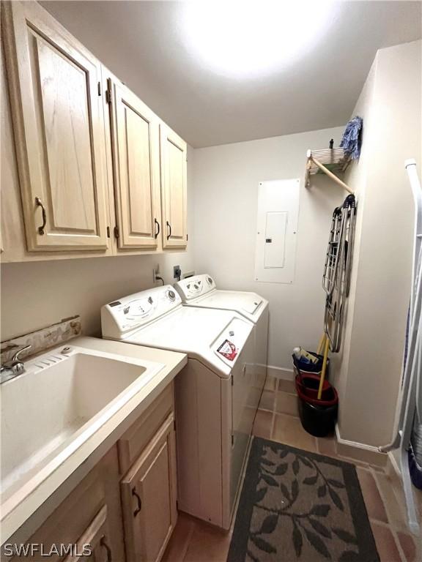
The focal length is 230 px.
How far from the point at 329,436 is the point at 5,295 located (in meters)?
2.23

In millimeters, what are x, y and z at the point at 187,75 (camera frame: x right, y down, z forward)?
(-147, -1270, 1391)

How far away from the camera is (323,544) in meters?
1.10

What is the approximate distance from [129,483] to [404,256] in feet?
5.50

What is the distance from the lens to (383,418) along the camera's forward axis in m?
1.46

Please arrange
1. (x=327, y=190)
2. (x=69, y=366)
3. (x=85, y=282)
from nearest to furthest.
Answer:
1. (x=69, y=366)
2. (x=85, y=282)
3. (x=327, y=190)

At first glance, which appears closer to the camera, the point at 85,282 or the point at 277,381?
the point at 85,282

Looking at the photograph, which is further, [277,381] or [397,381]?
[277,381]

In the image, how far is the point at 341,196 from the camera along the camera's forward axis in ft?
6.81

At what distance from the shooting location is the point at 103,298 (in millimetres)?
1436

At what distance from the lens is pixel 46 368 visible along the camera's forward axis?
0.94m

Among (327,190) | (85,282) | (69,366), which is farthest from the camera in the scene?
(327,190)

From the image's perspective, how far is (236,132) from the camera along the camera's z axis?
2.10 m

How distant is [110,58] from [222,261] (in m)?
1.80

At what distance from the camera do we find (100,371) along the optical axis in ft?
3.33

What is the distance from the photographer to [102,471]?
0.65 m

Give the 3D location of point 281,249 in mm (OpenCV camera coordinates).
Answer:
(727, -328, 2322)

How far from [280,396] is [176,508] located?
4.58ft

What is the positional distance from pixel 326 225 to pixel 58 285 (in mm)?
2210

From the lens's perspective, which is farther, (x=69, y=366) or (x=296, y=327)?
(x=296, y=327)

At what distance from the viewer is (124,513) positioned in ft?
2.48

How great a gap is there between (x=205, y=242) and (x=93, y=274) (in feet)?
4.81

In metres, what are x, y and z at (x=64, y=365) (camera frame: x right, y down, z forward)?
(-0.65, 0.38, 1.01)
